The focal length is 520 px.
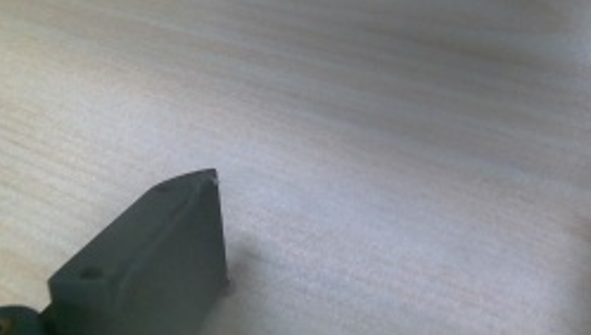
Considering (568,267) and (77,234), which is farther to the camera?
(77,234)

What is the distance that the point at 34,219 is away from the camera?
12.6 cm

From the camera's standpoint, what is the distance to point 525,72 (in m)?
0.124

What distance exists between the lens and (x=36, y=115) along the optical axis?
0.454ft

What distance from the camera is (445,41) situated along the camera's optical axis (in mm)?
132

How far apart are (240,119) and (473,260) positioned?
2.54 inches

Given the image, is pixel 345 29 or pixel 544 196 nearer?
pixel 544 196

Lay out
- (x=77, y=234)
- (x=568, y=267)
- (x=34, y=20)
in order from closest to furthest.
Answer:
(x=568, y=267), (x=77, y=234), (x=34, y=20)

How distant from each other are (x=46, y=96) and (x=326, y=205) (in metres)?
0.078

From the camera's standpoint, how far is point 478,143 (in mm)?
118

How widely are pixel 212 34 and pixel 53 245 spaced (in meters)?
0.065

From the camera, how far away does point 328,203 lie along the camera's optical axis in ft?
0.387

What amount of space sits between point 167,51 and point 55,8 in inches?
1.45

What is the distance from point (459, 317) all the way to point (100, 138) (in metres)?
0.094

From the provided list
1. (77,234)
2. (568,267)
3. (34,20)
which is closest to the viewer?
(568,267)

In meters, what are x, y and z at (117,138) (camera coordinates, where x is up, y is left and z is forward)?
(0.007, 0.042, 0.133)

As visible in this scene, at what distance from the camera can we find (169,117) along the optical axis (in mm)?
134

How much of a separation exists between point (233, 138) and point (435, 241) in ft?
0.176

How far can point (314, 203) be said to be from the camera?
118 mm

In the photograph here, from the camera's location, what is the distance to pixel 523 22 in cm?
13.1

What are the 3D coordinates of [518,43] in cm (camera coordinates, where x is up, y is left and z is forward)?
(3.2, -5.8, 12.8)

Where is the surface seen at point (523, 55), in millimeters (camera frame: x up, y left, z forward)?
(29, -59, 126)

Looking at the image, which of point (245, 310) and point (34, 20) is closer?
point (245, 310)
